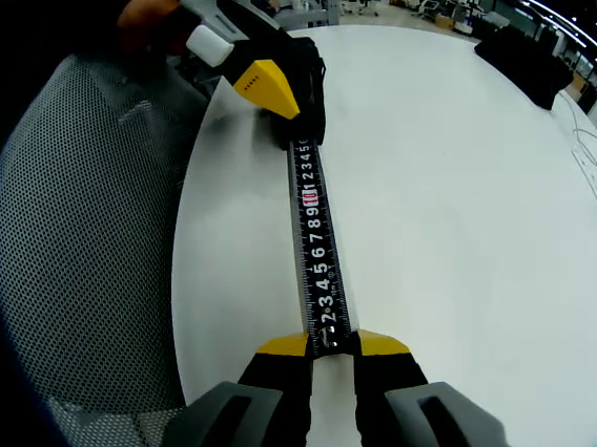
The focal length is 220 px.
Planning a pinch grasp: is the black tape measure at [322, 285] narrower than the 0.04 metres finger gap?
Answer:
yes
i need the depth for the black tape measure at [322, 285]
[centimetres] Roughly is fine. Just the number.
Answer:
13
